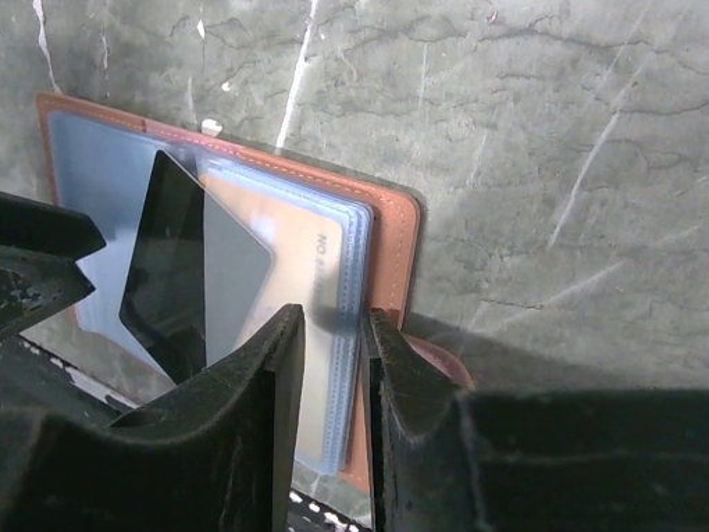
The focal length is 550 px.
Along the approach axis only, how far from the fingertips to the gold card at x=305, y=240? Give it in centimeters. 1.5 cm.
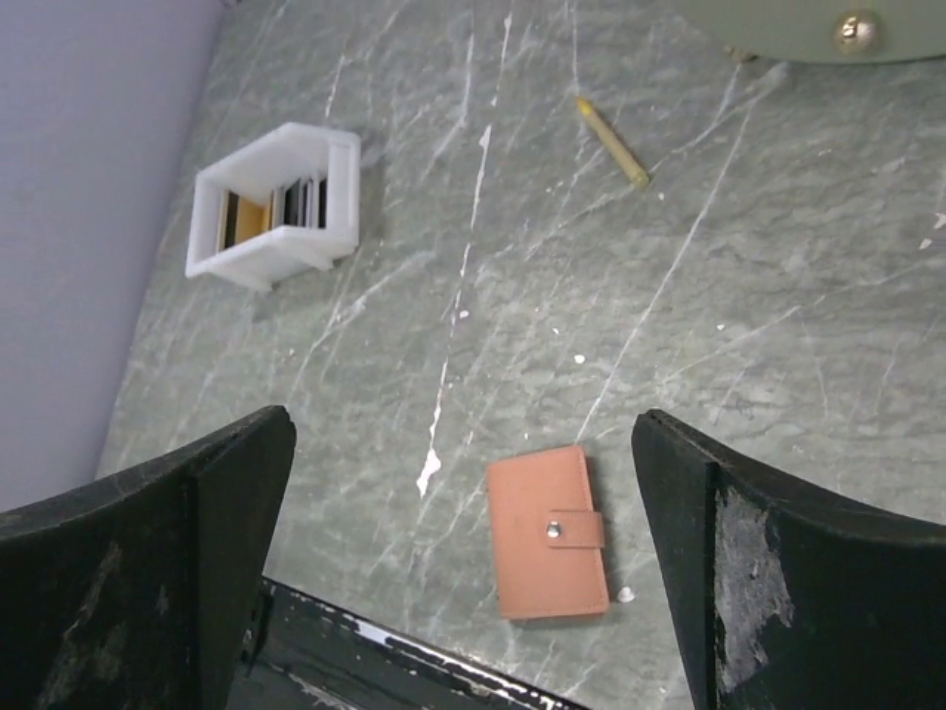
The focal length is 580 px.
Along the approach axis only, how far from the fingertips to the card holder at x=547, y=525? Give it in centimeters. 7.2 cm.
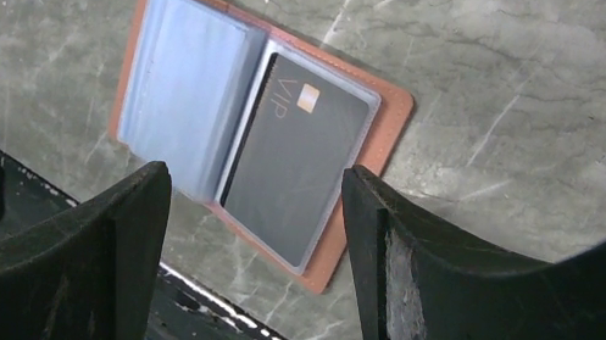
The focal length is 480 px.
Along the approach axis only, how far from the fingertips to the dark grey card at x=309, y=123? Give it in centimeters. 4.8 cm.
